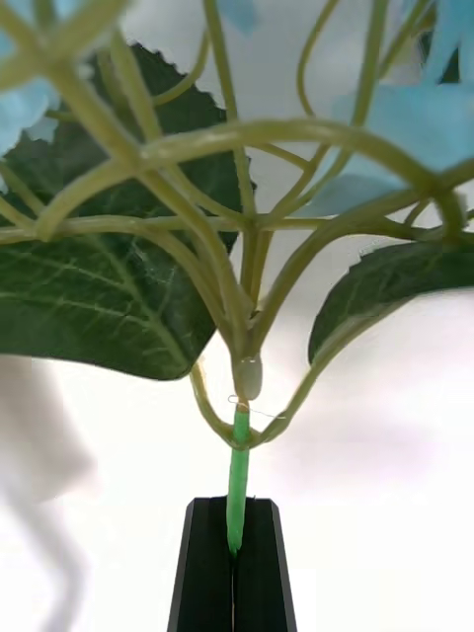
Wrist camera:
Question: Which sits closer to the camera, pixel 122,579 or pixel 192,423, in this frame?
Answer: That's pixel 192,423.

Question: Are the camera and pixel 441,461 less than 98 mm apart? True or false?
Answer: False.

Question: For my depth test, please say which of pixel 313,17 and pixel 459,382 is the farther object.
Answer: Pixel 459,382 is farther.

Question: Tell me the distance between the camera and pixel 86,426.
Answer: Roughly 169 mm from the viewpoint.

Question: In this picture, how far from the camera is pixel 151,626?
Answer: 239 mm.

